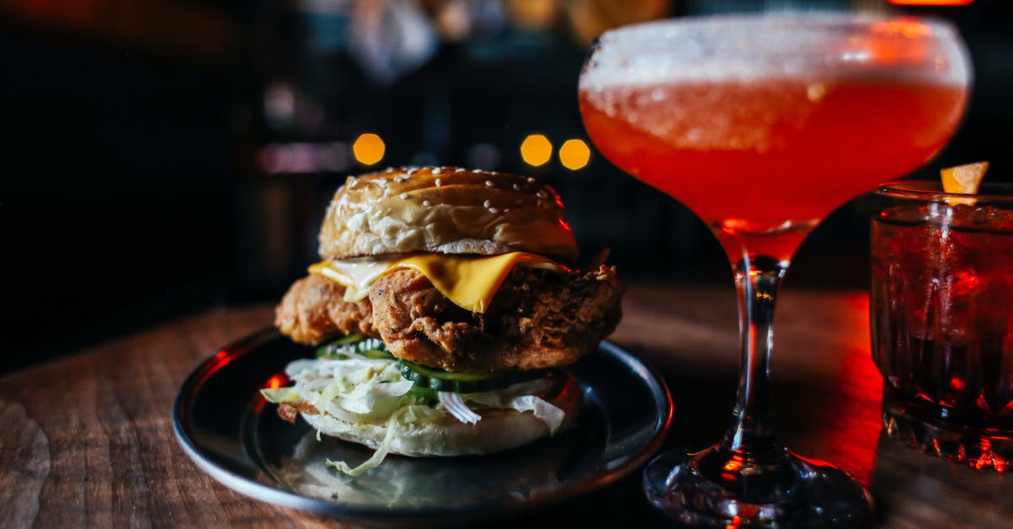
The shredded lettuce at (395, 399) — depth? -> That's 346 millimeters.
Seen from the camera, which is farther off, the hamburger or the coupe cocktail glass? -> the hamburger
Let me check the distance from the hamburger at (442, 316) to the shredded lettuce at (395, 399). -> I'd say 36 millimeters.
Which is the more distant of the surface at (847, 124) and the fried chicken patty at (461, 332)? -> My answer is the fried chicken patty at (461, 332).
